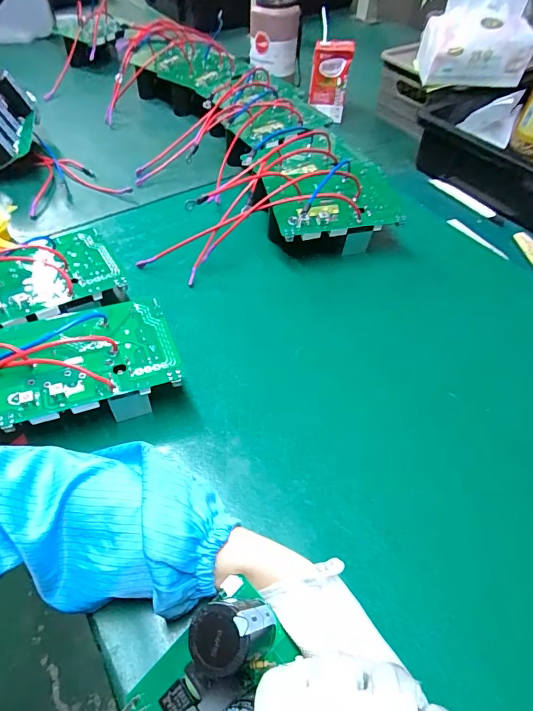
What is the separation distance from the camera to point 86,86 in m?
0.996

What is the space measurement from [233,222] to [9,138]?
43.5cm

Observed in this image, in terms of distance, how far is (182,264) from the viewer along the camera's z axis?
52.4 cm

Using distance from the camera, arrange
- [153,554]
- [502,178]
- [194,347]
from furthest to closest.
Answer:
1. [502,178]
2. [194,347]
3. [153,554]

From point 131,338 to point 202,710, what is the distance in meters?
0.290

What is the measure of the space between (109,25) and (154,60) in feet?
0.844

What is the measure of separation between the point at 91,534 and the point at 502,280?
54.9 cm

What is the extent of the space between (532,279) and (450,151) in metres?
0.258

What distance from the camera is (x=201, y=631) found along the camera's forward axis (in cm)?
19.0

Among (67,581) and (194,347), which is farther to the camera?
(194,347)

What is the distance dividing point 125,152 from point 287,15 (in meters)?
0.398

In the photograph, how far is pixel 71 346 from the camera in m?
0.360

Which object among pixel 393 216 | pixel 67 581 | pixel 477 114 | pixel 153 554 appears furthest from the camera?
pixel 477 114

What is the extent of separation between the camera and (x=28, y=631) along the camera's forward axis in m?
0.805

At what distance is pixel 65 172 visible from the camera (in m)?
0.691

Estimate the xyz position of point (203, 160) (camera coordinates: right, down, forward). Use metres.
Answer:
(-0.107, -0.313, 0.714)

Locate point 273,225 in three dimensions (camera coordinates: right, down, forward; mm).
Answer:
(6, -165, 568)

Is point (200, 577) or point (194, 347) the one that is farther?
point (194, 347)

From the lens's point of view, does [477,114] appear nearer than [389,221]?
No

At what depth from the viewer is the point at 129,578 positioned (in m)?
0.238

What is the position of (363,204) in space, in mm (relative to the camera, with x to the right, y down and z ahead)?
(121, -185, 557)

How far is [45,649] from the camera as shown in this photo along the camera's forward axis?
2.575 feet

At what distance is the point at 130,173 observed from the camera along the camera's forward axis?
68.8cm
